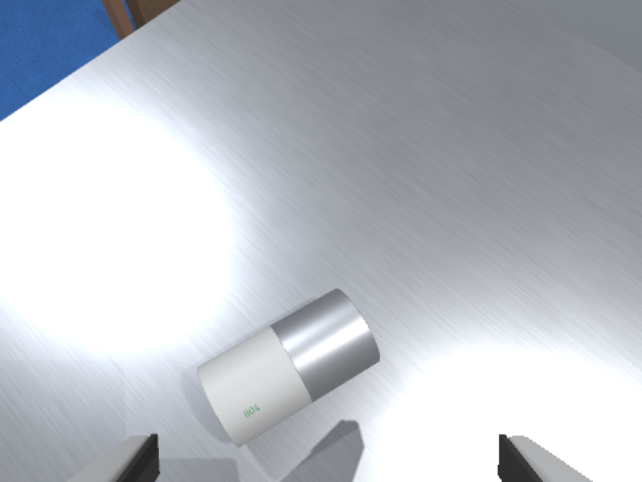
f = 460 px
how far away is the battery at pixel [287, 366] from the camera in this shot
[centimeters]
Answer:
15.8
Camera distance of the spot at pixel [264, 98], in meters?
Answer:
0.246
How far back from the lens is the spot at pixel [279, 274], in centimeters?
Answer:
20.6
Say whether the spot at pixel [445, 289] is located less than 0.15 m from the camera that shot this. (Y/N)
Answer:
N
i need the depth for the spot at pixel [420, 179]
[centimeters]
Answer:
22.8
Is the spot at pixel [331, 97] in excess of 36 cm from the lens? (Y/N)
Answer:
N
